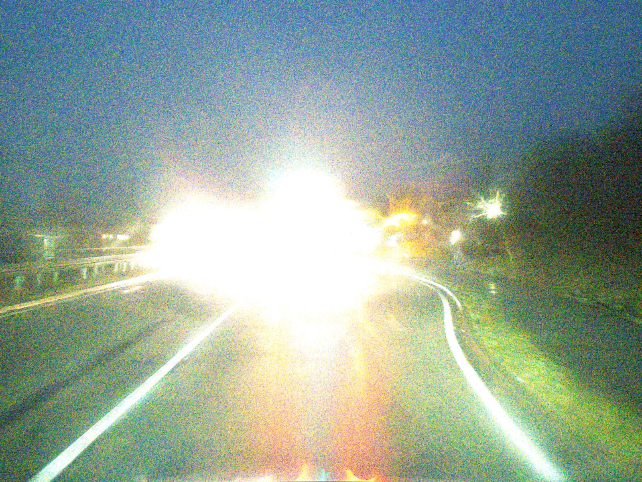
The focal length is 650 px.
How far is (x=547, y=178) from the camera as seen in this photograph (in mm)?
43568

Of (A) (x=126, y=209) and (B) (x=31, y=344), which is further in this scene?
(A) (x=126, y=209)

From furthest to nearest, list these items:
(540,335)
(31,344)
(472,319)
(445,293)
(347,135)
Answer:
(347,135) > (445,293) > (472,319) > (540,335) > (31,344)

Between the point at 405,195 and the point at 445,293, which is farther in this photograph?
the point at 405,195

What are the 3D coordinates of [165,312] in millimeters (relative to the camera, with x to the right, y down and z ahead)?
(-3331, 1454, 13928)

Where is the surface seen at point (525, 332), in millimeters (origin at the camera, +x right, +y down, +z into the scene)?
(3300, 1402, 10447)

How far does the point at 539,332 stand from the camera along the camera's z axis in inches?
412

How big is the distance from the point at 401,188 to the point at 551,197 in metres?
23.5

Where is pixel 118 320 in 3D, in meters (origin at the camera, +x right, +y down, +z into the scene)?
(-3.81, 1.43, 12.19)

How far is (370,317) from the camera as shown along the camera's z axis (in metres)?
12.7

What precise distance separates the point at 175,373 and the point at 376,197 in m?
55.8

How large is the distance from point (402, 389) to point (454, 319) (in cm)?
665

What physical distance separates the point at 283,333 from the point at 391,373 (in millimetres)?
3469

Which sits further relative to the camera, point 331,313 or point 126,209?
point 126,209

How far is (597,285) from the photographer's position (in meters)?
21.4

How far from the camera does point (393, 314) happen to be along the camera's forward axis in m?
13.6

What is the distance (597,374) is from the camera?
7196 mm

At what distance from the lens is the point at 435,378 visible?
24.9 ft

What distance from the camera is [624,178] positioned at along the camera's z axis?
26064 mm

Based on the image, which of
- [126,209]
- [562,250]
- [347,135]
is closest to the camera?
[562,250]

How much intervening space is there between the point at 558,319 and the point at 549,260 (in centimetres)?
1949

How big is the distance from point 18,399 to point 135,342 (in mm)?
3646

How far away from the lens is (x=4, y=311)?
1274cm
